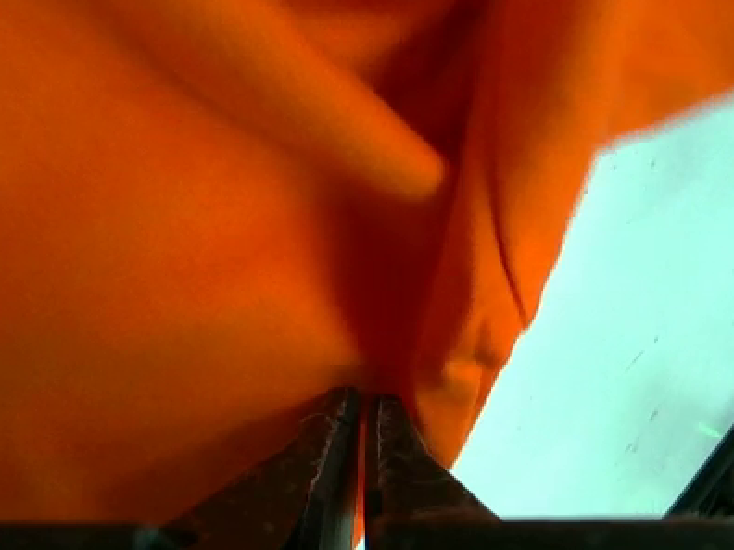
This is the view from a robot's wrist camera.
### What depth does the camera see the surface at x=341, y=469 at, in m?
Close to 0.120 m.

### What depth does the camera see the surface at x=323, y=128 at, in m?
0.118 m or so.

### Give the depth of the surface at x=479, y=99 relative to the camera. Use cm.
Around 13.2 cm.

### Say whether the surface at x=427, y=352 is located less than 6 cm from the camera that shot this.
nope

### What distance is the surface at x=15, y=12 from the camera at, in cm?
I'd estimate 8.7 cm.

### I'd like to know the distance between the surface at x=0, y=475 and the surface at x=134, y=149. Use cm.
Estimated: 5.0 cm.

